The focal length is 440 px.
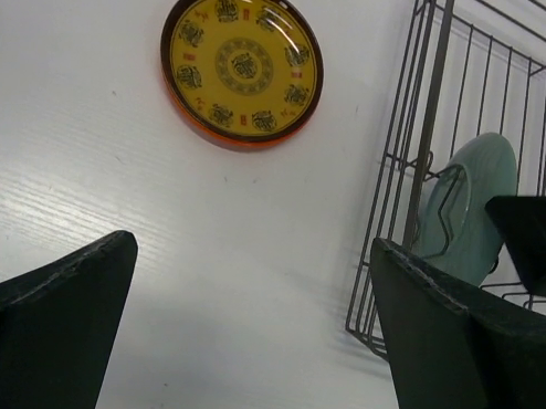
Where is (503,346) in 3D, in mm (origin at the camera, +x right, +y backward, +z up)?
(35, -66, -22)

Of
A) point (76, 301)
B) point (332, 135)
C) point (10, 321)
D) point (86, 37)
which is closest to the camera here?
point (10, 321)

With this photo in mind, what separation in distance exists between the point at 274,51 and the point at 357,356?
0.292 meters

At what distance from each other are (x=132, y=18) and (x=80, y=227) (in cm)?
18.4

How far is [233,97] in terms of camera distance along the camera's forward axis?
384 millimetres

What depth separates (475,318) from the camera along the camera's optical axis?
7.9 centimetres

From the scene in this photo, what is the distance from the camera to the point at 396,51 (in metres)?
0.465

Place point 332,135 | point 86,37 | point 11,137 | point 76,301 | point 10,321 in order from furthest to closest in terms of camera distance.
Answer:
point 332,135
point 86,37
point 11,137
point 76,301
point 10,321

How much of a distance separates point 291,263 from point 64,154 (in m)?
0.208

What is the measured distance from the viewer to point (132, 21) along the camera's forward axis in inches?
14.50

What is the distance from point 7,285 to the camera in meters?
0.096

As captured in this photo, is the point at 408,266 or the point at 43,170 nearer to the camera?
the point at 408,266

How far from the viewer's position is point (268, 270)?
1.248ft

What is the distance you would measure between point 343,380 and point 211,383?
0.393 feet

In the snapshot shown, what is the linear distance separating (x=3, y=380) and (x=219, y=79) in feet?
1.098

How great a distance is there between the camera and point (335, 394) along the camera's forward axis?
15.20 inches

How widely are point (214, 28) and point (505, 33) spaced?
1.213ft

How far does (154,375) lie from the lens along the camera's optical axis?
33.6cm

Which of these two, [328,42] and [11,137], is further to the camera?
[328,42]

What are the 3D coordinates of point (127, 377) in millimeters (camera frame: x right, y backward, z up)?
(-110, -329, -131)

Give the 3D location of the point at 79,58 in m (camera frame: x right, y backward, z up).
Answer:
(-0.159, -0.349, 0.120)

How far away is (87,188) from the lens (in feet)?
1.109
